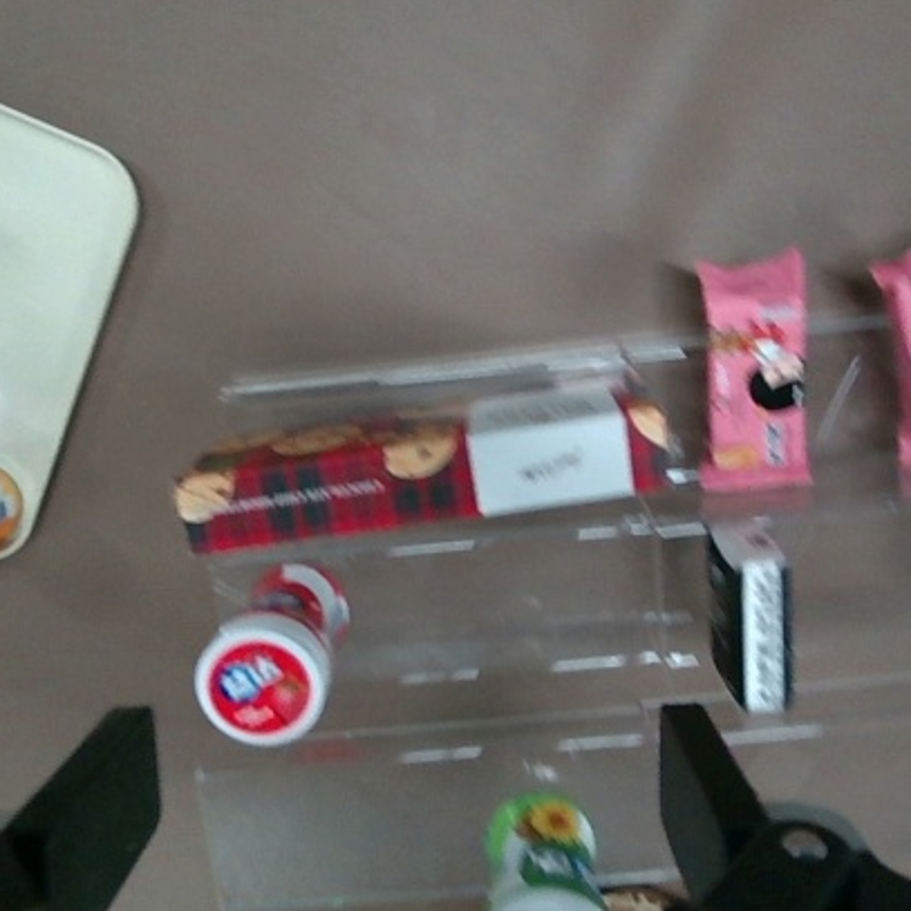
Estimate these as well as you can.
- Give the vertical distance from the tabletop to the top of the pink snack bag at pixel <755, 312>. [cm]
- 6.7 cm
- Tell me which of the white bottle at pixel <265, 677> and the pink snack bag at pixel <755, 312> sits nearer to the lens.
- The white bottle
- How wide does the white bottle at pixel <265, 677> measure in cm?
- 5.3 cm
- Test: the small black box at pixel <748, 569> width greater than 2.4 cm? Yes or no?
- Yes
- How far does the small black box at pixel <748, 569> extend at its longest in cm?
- 8.7 cm
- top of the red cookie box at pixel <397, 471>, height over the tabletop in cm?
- 11.2 cm
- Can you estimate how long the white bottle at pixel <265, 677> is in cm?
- 9.1 cm
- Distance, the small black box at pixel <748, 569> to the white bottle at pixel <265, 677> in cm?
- 21.7 cm
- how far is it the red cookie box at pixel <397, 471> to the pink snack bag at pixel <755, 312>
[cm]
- 19.8 cm
